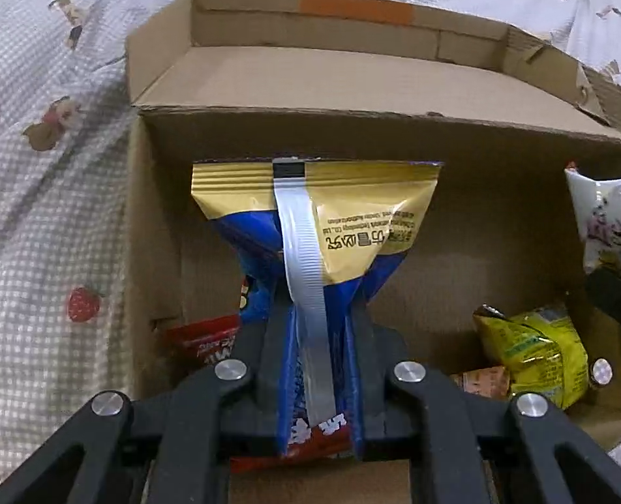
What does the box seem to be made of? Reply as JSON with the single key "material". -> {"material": "cardboard"}
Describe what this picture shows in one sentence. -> A black gripper holds a blue and gold packet over an open box with other colorful packets inside, set on a checked cloth.
Which object, the open cardboard box @ (379, 139) or the checked bedspread @ (20, 178), has more distance to the camera? -> The checked bedspread
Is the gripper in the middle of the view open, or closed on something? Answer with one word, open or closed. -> closed
